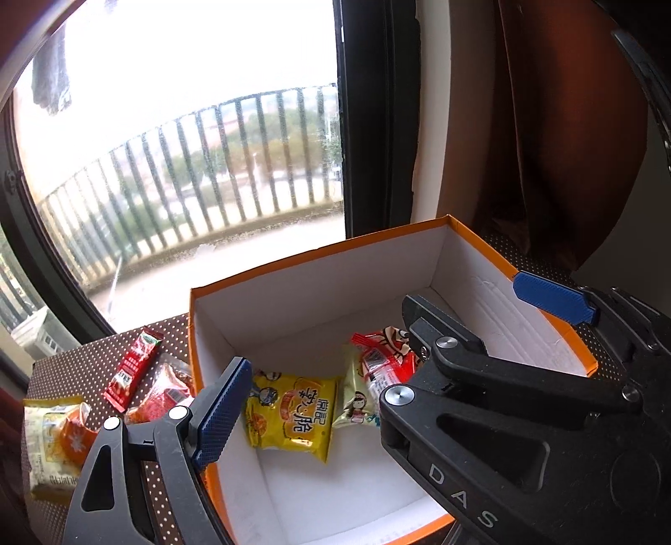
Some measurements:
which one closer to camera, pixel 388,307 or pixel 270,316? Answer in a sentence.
In the comparison between pixel 388,307 and pixel 270,316, the closer to the camera is pixel 270,316.
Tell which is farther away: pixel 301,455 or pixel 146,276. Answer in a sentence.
In terms of distance to the camera, between pixel 301,455 and pixel 146,276 the larger belongs to pixel 146,276.
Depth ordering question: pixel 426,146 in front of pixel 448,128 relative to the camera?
no
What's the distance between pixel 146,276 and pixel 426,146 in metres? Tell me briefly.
As the crow flies, pixel 146,276 to pixel 426,146 is 0.59 m.
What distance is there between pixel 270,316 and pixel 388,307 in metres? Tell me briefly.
Pixel 270,316 and pixel 388,307 are 0.14 m apart.
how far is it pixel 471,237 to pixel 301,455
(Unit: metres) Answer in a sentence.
The segment joining pixel 471,237 and pixel 301,455 has a length of 0.28 m.
